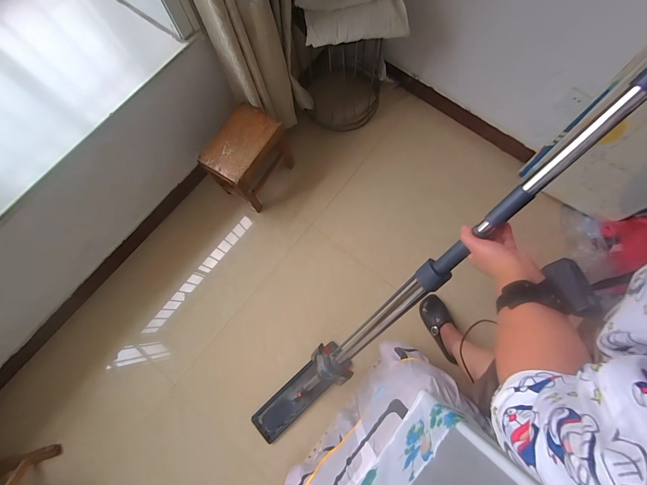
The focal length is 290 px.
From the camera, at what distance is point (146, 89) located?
0.79m

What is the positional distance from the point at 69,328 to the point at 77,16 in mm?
1232

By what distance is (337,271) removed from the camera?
1.17m

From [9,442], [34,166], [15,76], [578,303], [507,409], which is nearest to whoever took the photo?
[507,409]

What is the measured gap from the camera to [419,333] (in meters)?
1.20

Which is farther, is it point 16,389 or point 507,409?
point 16,389

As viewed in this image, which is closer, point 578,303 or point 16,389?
point 578,303

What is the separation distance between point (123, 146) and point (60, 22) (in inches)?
27.10

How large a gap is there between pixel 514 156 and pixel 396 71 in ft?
2.04

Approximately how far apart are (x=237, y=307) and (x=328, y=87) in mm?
1036

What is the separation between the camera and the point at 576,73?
2.894 ft

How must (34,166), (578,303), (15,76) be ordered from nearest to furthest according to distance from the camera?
(578,303) → (15,76) → (34,166)

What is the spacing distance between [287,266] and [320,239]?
0.18m

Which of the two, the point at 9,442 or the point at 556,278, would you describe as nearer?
the point at 556,278

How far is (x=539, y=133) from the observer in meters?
1.07

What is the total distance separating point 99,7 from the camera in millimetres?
1115

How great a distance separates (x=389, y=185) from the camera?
129.2cm

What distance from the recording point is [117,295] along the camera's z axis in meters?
1.31

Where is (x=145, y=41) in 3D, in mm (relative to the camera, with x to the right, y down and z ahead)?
(-789, -890, 1280)

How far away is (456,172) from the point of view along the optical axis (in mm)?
1279

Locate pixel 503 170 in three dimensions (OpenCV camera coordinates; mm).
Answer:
(778, -310, 1251)

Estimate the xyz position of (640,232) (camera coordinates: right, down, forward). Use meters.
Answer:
(1.160, -0.036, 1.057)

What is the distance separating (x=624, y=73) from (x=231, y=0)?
103.6 centimetres
